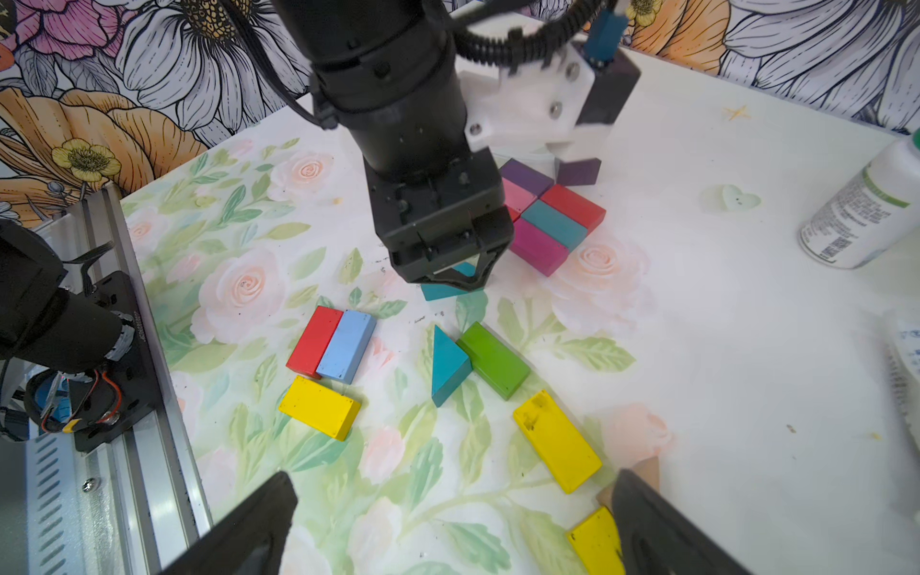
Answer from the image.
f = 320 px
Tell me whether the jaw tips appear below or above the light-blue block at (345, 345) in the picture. The jaw tips appear below the light-blue block at (345, 345) in the picture.
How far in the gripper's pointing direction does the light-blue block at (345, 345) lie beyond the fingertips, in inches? Along where the gripper points, the separation between its tips and the light-blue block at (345, 345) is 6.7 in.
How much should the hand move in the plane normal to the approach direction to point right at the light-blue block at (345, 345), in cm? The in-plane displacement from the gripper axis to the light-blue block at (345, 345) amounts to 9.4 cm left and 7.0 cm down.
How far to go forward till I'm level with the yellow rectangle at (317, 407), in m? Along where the gripper points, the separation between its tips and the yellow rectangle at (317, 407) is 0.132 m.
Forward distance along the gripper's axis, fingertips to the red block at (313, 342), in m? Along where the gripper points, the separation between its tips and the red block at (313, 342) is 0.175 m.
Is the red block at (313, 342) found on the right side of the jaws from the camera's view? no
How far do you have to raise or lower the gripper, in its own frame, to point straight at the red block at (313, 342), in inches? The up/down move of the end effector in its own frame that lines it up with the red block at (313, 342) is 2.8 in down.
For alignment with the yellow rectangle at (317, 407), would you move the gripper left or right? The yellow rectangle at (317, 407) lies to the gripper's left.
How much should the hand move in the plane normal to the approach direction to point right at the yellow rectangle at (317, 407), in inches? The sideways and vertical offset from the gripper's axis to the yellow rectangle at (317, 407) is 4.3 in left and 3.9 in down.
